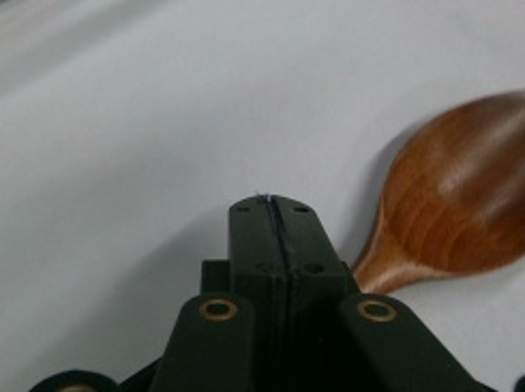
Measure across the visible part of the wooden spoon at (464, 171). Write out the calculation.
Real span ≈ 4.5 cm
Endpoints: (451, 108), (485, 271)
Span in pixels = √((485 − 451)² + (271 − 108)²) = 167 px
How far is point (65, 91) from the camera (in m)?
0.140
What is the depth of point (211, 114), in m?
0.140
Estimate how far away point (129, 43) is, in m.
0.149
